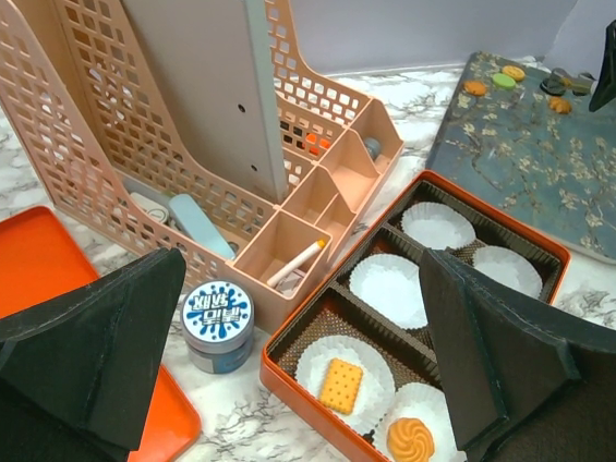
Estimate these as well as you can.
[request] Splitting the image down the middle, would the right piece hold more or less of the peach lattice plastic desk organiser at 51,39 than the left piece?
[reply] less
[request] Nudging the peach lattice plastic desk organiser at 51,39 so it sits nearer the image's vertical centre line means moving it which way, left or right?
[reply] right
